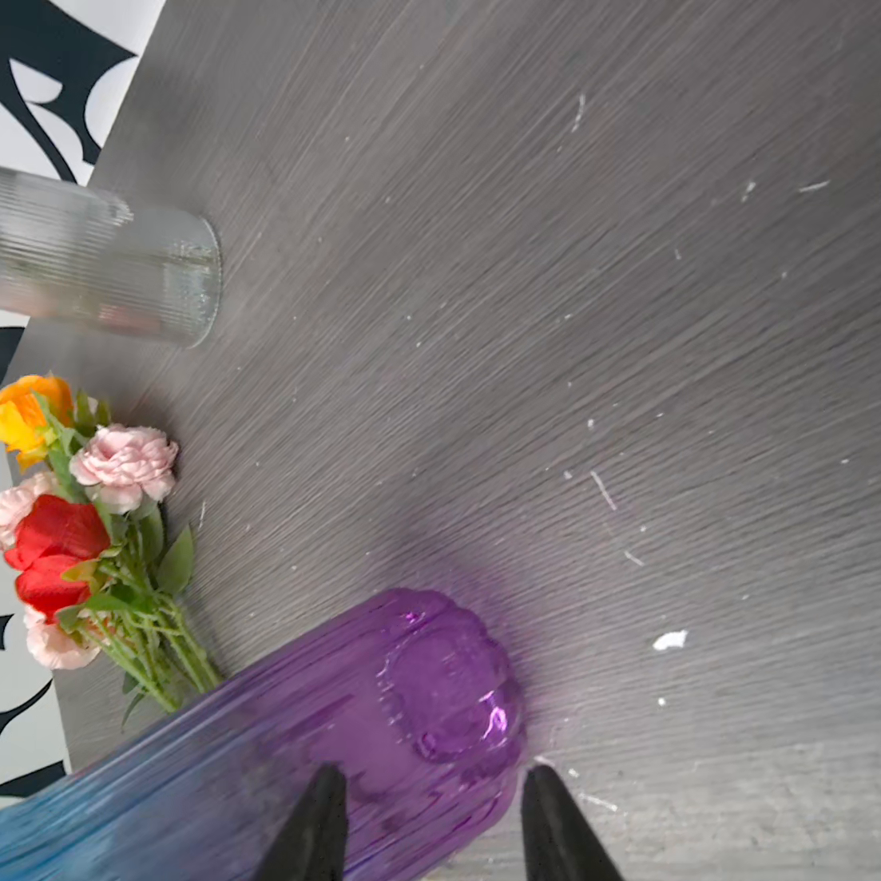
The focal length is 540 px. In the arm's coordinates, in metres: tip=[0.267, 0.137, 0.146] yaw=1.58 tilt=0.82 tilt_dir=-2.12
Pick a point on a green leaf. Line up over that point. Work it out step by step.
Green leaf: at (176, 567)
Going straight down, the gripper lands at: (685, 612)
Gap right in the picture ≈ -0.370 m
Gap up in the picture ≈ -0.034 m (as if seen from straight overhead; perspective puts the point's pixel above the landing spot)
Picture right, in the arm's axes = (cos(yaw), sin(yaw)) = (cos(1.58), sin(1.58)) = (-0.009, 1.000)
Picture up, in the arm's axes = (-sin(yaw), cos(yaw)) = (-1.000, -0.009)
Move = gap right × picture right + gap up × picture up = -0.370 × (-0.009, 1.000) + (-0.034) × (-1.000, -0.009) = (0.037, -0.370) m
Goal = tip + move = (0.267, 0.137) + (0.037, -0.370) = (0.304, -0.233) m
Length of the move = √(0.037² + (-0.370)²) = 0.372 m
Already lined up (within 0.02 m)? 0.372 ≥ 0.02, so no
